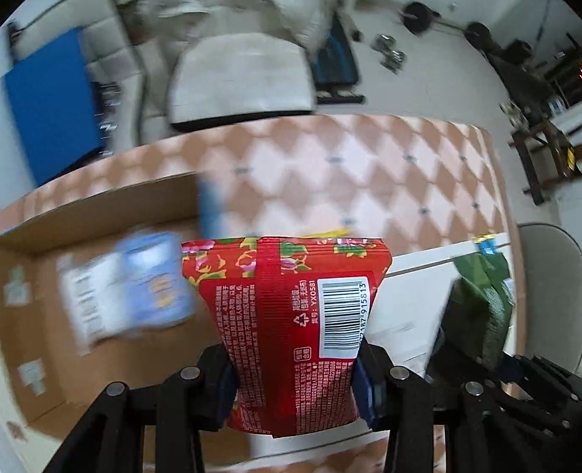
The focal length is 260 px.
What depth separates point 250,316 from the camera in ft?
0.270

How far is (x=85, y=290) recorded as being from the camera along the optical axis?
21.8 cm

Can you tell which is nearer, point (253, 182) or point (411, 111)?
point (253, 182)

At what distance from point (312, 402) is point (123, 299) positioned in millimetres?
235

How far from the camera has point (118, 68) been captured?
23.54 inches

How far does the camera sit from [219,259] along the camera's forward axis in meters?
0.088

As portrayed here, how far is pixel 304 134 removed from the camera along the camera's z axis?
0.332 metres

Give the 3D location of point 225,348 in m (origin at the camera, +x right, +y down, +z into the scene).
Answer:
(-0.024, 0.041, 0.087)

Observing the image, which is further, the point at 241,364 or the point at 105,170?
the point at 105,170

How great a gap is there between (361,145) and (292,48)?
25.26 inches

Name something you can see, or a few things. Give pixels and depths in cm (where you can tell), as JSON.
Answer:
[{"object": "red flowered packet", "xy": [291, 319], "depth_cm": 8.3}, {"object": "green packet", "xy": [486, 301]}, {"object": "pale chair", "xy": [240, 78], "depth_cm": 67.8}, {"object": "open cardboard box", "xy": [92, 213]}]

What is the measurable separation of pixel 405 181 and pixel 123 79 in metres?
0.927

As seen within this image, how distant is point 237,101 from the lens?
0.669 metres

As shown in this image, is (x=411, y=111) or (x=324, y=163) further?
(x=411, y=111)

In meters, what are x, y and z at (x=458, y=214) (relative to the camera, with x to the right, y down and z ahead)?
(0.263, -0.039, 0.345)

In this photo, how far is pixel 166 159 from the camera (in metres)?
0.302

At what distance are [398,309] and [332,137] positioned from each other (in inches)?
9.69

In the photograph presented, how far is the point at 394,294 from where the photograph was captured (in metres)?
0.313
